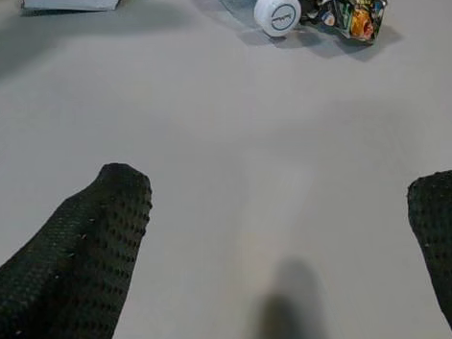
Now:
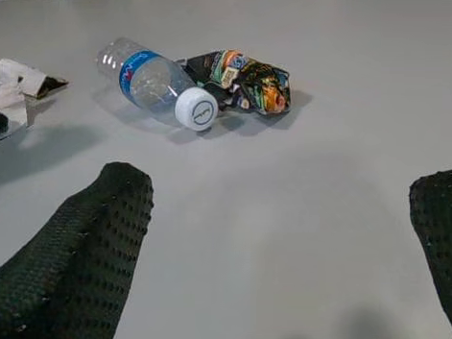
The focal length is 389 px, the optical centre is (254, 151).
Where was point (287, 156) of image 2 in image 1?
[358, 88]
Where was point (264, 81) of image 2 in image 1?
[358, 1]
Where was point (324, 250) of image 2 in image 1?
[369, 192]
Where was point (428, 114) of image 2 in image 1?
out of view
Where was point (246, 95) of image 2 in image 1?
[334, 11]
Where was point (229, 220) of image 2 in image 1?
[280, 134]
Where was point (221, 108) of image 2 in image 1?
[301, 21]
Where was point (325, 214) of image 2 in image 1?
[381, 158]
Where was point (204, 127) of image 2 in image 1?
[280, 34]
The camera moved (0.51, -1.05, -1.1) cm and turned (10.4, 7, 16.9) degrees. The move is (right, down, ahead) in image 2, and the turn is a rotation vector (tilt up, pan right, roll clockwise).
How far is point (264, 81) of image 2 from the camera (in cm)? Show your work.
In image 1: (358, 1)
Lens distortion: small
With the camera's turn undone = (358, 1) rotated by (-10.4, -7, -16.9) degrees = (270, 64)
Shift in y = 64 - 81 = -17 px
Pixels from centre = 64 - 151 = -87 px
Depth = (focal length * move down - pixels from centre * move ahead) / shift = (389 * (-1.05) - (-87) * (-1.1)) / (-17) = (-408.45 - 95.7) / (-17) = -504.15 / (-17) = 29.7 cm
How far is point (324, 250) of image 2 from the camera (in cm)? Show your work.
In image 1: (369, 192)
Lens distortion: small
With the camera's turn undone = (369, 192) rotated by (-10.4, -7, -16.9) degrees = (339, 233)
Shift in y = 233 - 250 = -17 px
Pixels from centre = 233 - 151 = 82 px
Depth = (focal length * move down - pixels from centre * move ahead) / shift = (389 * (-1.05) - 82 * (-1.1)) / (-17) = (-408.45 - (-90.2)) / (-17) = -318.25 / (-17) = 18.7 cm
